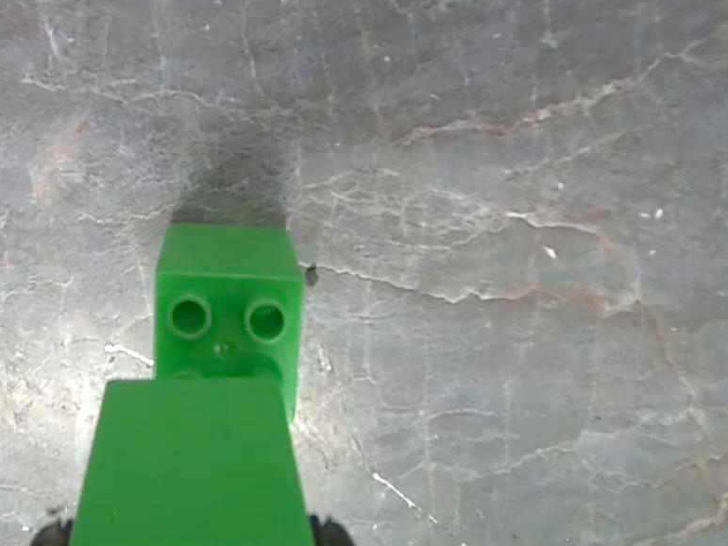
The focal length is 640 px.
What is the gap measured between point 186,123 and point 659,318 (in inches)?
5.33

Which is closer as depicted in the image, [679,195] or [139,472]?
[139,472]

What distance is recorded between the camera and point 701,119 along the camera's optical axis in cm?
18.4

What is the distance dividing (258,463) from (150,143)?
89 millimetres

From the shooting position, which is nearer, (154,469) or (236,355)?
(154,469)

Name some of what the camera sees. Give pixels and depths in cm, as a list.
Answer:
- green brick [188, 475]: 9.4 cm

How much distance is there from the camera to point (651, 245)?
0.630 feet

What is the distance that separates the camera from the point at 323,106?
162 mm

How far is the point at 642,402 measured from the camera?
8.12 inches

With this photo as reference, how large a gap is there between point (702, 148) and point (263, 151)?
0.111 meters

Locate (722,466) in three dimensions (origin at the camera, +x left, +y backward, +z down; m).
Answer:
(-0.094, -0.217, 0.048)

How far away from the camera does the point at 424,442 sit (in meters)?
0.197

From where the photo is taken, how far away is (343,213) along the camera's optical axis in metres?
0.172

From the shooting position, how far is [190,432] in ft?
0.337

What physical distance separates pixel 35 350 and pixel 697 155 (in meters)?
0.181

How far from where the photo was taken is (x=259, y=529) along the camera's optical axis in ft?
0.287

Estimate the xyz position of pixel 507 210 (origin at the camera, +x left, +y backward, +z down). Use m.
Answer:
(-0.035, -0.181, -0.016)

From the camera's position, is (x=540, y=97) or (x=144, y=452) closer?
(x=144, y=452)
